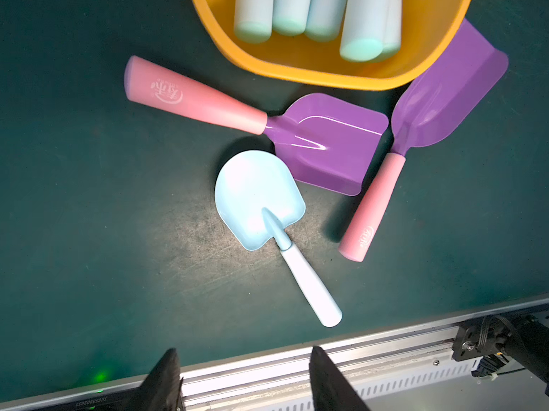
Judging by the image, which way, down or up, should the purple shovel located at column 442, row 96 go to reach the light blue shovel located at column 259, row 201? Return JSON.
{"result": "down"}
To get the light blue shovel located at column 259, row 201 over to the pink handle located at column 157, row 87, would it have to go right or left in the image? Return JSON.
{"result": "left"}
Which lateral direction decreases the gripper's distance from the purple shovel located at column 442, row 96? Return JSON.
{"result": "right"}
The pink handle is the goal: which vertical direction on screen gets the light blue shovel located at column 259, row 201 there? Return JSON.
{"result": "up"}
